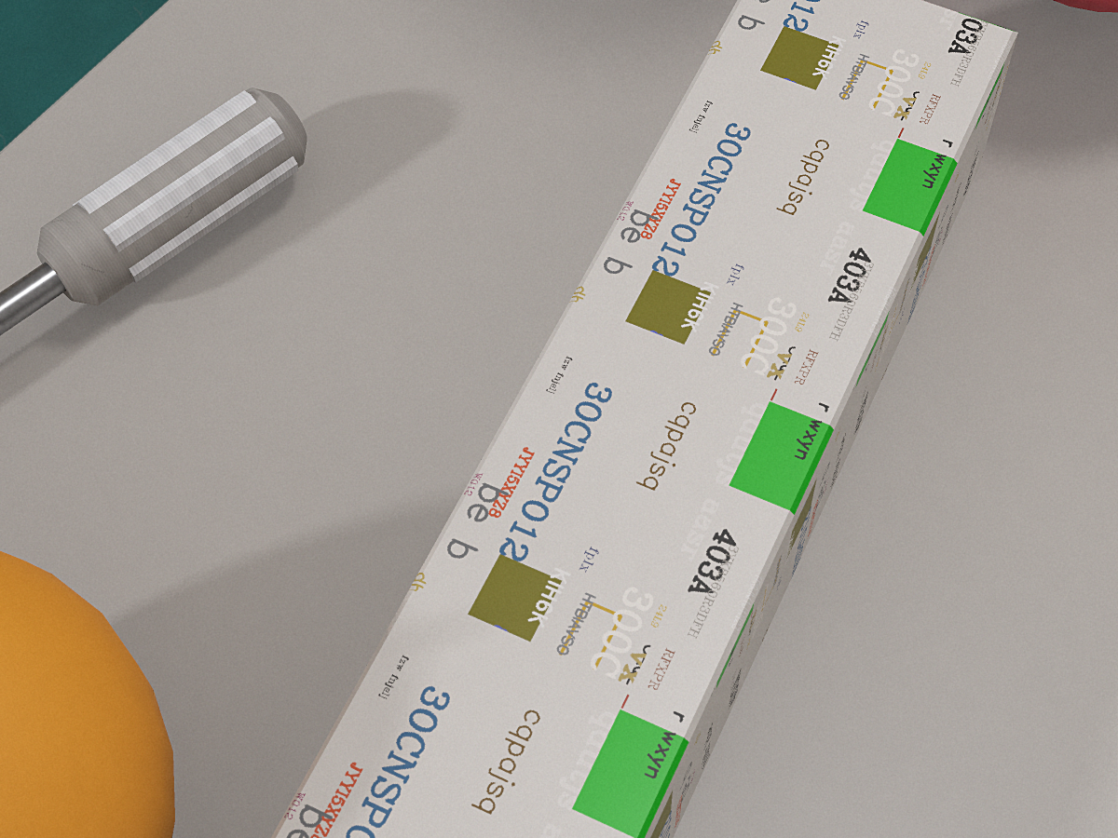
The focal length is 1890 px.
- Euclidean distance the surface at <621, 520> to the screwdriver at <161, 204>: 4.2 inches
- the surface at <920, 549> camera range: 11.9 inches
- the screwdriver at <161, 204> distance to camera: 12.6 inches
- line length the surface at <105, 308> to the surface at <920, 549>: 5.7 inches
